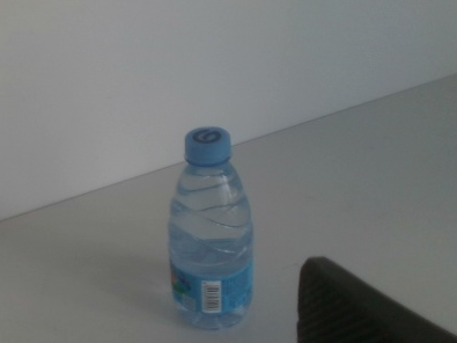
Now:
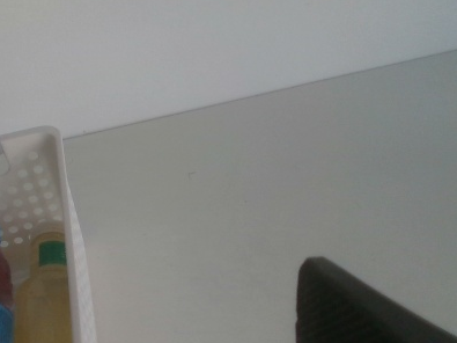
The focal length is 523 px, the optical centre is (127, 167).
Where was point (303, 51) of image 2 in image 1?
[107, 155]
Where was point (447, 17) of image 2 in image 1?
[236, 117]
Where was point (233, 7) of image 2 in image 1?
[24, 111]
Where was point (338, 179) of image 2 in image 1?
[152, 287]
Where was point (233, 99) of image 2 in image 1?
[40, 210]
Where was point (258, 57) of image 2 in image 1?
[61, 163]
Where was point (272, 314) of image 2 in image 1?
out of view
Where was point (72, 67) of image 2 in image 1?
out of view
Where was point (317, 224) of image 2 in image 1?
out of view
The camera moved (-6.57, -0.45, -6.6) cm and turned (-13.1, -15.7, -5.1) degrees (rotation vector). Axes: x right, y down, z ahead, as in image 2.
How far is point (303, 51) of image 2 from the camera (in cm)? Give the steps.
In image 1: (107, 155)
Lens distortion: small
Corrected for the turn = (107, 155) rotated by (13.1, 15.7, 5.1) degrees = (262, 35)
Parallax in x = 262 - 303 = -41 px
Pixels from centre = 262 - 127 = 135 px
Depth = (focal length · move right - pixels from centre · move ahead) / parallax = (523 · (-6.57) - 135 · (-6.6)) / (-41) = (-3436.11 - (-891)) / (-41) = -2545.11 / (-41) = 62.1 cm
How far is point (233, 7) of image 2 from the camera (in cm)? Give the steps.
In image 1: (24, 111)
Lens distortion: small
Corrected for the turn = (24, 111) rotated by (13.1, 15.7, 5.1) degrees = (179, -17)
Parallax in x = 179 - 233 = -54 px
Pixels from centre = 179 - 127 = 52 px
Depth = (focal length · move right - pixels from centre · move ahead) / parallax = (523 · (-6.57) - 52 · (-6.6)) / (-54) = (-3436.11 - (-343.2)) / (-54) = -3092.91 / (-54) = 57.3 cm
